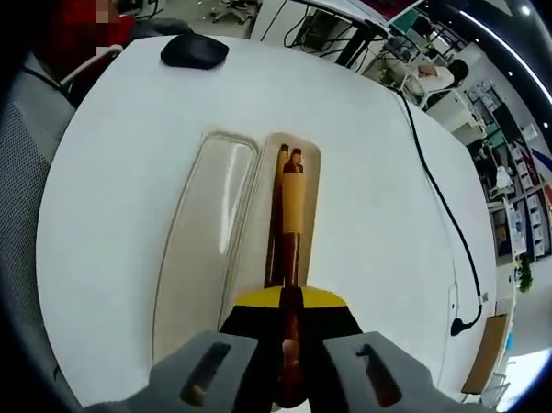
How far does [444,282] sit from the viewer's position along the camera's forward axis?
20.6 centimetres

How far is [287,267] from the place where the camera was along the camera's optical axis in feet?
0.406

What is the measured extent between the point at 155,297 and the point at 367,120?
0.335 meters

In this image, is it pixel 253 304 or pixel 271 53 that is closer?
pixel 253 304

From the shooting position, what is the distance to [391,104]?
0.311 m

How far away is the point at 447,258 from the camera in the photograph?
0.224 metres

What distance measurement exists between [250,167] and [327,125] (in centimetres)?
11.8

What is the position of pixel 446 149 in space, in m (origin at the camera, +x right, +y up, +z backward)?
(0.473, 0.158, -0.367)

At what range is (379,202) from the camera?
0.670ft

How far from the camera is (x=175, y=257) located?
0.421ft

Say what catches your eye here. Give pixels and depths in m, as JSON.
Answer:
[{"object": "cutlery case", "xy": [310, 188], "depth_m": 0.157}, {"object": "tabletop", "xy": [122, 170], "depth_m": 0.132}, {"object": "wooden utensil", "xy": [290, 215], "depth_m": 0.134}]

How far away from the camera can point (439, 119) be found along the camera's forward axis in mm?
2112

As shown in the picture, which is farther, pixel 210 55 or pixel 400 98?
pixel 400 98

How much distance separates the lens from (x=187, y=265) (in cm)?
12.9

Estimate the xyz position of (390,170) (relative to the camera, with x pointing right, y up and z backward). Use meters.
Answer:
(0.157, 0.049, -0.231)

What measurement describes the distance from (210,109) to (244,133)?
0.048 metres

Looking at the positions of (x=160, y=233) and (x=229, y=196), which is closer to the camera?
(x=160, y=233)

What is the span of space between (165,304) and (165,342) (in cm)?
3.4
